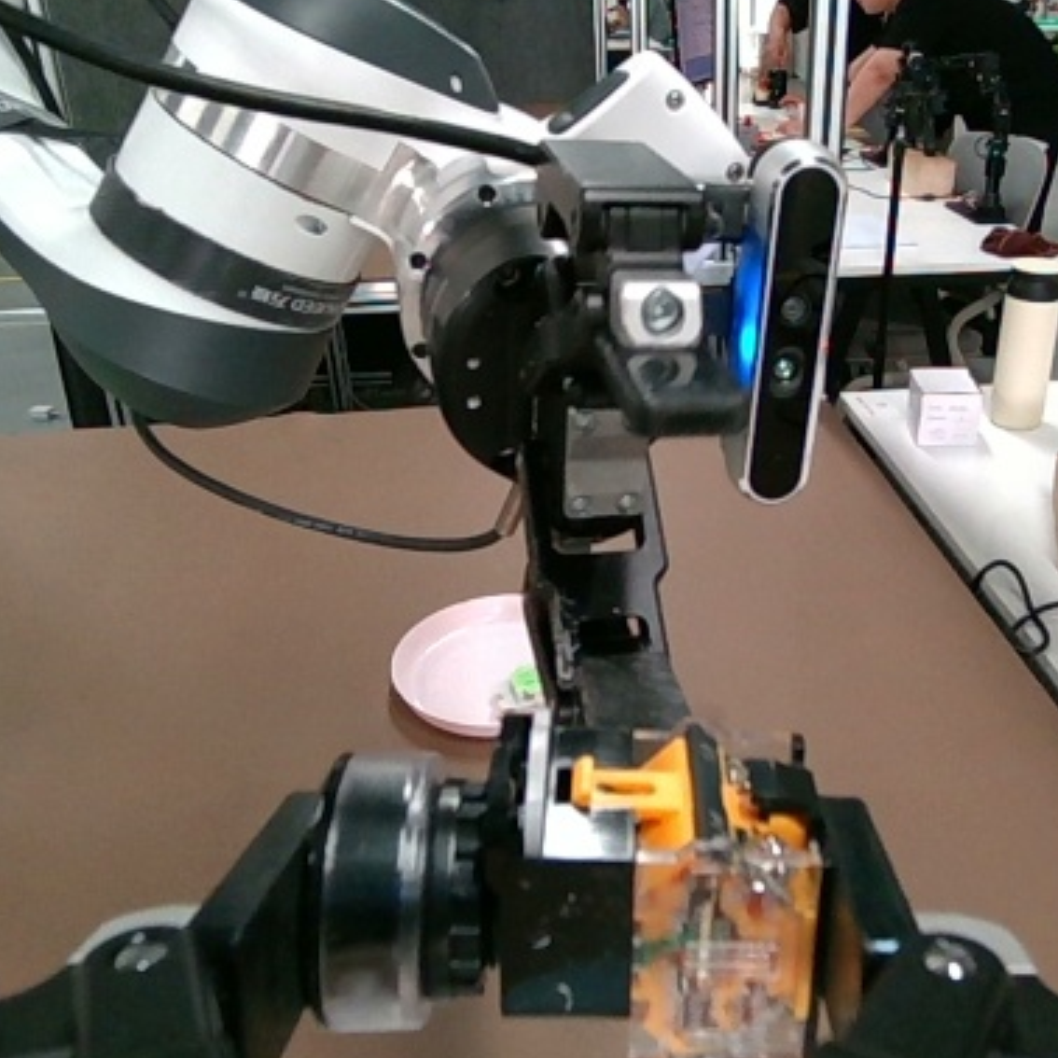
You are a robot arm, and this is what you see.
Verify: width of the box at (x=944, y=393) > 5 cm? (yes/no) Answer: yes
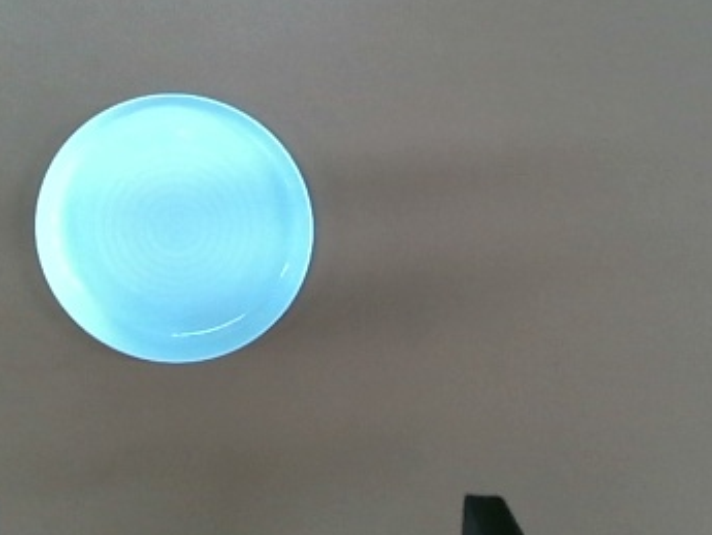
Verify: width of the light blue plate > 30 cm? (yes/no) Answer: no
